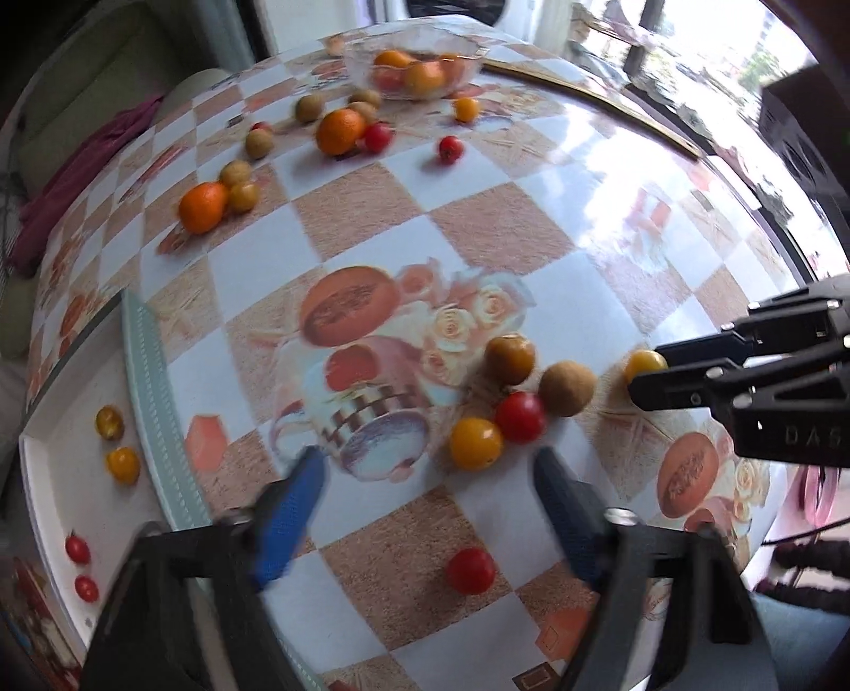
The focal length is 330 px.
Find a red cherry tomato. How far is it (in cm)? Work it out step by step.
Location: (520, 418)
Opposite edges: (500, 430), (542, 405)
Size in pixels = √((542 - 500)² + (430 - 405)²) = 49 px
Real size ≈ 2.0 cm
Distance from the camera = focal length · real size / size in pixels = 330 · 2.0 / 49 = 13.5 cm
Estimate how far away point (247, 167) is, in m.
0.18
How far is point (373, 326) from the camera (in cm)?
15.5
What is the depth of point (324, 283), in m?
0.16
